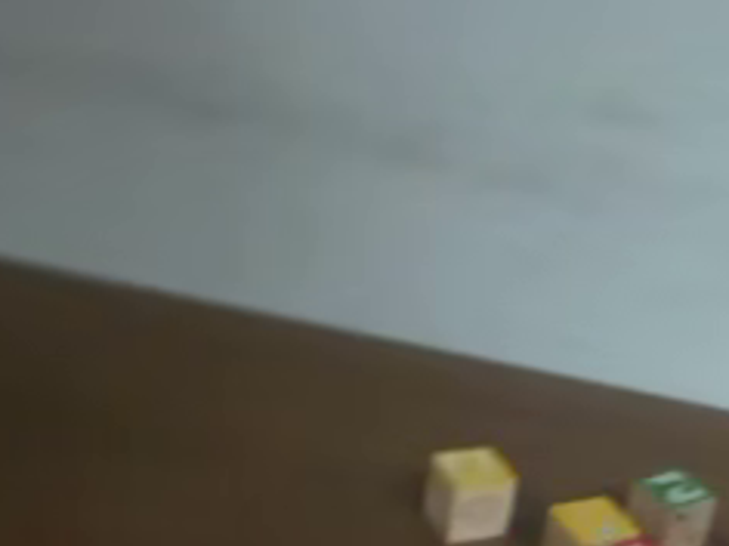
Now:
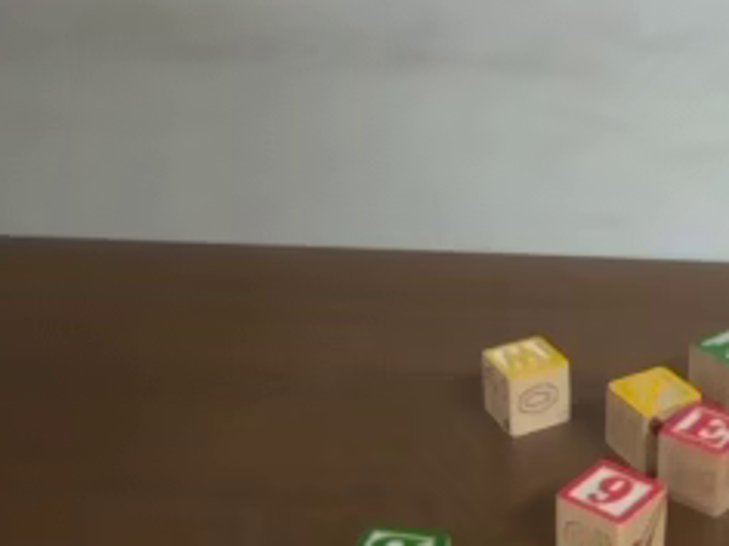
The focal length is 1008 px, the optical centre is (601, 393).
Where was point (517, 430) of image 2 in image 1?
[453, 537]
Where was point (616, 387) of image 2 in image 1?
[558, 510]
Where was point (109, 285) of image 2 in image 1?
[63, 319]
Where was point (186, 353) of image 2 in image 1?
[133, 403]
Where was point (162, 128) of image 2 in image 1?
[148, 175]
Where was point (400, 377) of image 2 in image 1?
[345, 464]
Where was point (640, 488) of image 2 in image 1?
out of view
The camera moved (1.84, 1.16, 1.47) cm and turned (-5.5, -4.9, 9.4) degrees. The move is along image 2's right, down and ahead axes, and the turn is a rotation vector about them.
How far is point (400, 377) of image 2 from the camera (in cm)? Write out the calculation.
In image 1: (345, 464)
Lens distortion: small
With the camera's turn undone = (345, 464) rotated by (5.5, 4.9, -9.4) degrees = (442, 400)
Parallax in x = 442 - 400 = 42 px
Pixels from centre = 442 - 601 = -159 px
Depth = (focal length * move right - pixels from centre * move ahead) / parallax = (1008 * 1.84 - (-159) * 1.47) / 42 = (1854.72 - (-233.73)) / 42 = 2088.45 / 42 = 49.7 cm
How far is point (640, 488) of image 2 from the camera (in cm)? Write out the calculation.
In image 1: out of view, so can't triangulate
Depth by eye ≈ 36.5 cm
